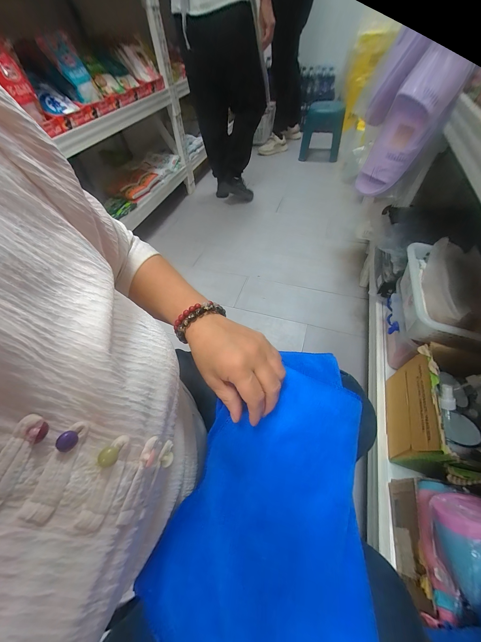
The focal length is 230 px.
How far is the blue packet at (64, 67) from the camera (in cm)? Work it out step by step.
Opposite edges: (47, 33), (92, 103)
True span ≈ 30.8 cm
Span in pixels = √((92 - 47)² + (103 - 33)²) = 83 px
Distance from the camera = focal length × true span / span in pixels = 230 × 30.8 / 83 = 85.3 cm
